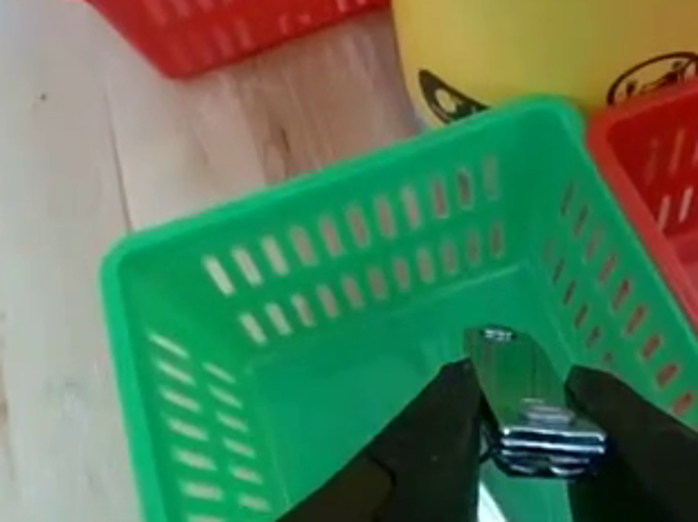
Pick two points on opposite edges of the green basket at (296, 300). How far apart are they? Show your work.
Real span ≈ 11.5 cm
Edges: (113, 353), (663, 285)
Span in pixels = √((663 − 113)² + (353 − 285)²) = 554 px
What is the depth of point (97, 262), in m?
0.22
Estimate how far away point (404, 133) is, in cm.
24.0
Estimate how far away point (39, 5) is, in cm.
27.3
